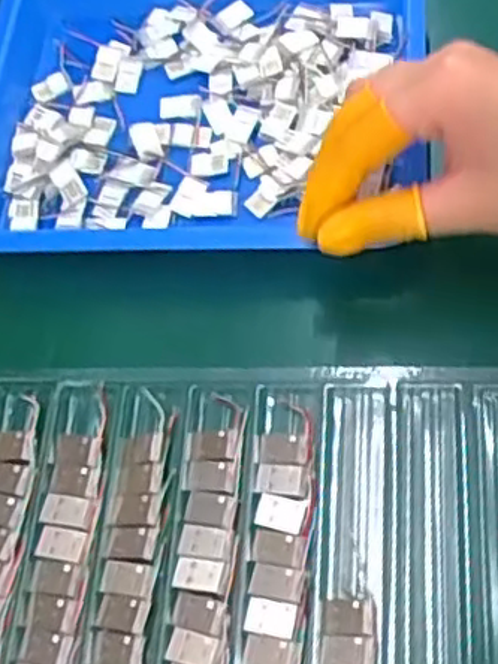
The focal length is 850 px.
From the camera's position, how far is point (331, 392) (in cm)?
34.3

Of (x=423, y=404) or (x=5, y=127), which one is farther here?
(x=5, y=127)

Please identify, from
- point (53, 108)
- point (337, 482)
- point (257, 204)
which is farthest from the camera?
point (53, 108)

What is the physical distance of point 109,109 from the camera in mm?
430

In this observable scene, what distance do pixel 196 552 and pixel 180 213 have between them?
0.512ft

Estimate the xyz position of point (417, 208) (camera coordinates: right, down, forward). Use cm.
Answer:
(6.2, -4.6, 30.7)

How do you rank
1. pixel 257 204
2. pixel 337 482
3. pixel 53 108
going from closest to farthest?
pixel 337 482 → pixel 257 204 → pixel 53 108

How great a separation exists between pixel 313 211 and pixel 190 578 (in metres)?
0.146

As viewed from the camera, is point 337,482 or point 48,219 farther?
point 48,219

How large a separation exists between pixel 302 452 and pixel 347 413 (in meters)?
0.024

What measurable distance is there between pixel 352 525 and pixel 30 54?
0.967 ft

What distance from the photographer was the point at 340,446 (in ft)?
1.103

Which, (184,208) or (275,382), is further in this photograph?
(184,208)

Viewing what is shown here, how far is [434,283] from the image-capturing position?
0.382 m

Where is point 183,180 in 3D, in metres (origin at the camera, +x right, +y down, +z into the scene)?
(-0.030, -0.072, 0.401)

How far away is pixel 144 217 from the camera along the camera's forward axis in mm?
396

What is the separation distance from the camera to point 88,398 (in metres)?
0.366

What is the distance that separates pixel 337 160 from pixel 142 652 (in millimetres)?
194

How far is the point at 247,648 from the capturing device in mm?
312

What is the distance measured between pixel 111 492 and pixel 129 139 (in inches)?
6.79

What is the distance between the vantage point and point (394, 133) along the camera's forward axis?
29.6cm

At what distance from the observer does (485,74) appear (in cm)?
28.3

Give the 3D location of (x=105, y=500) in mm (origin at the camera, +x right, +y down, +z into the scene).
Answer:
(-56, 66, 345)
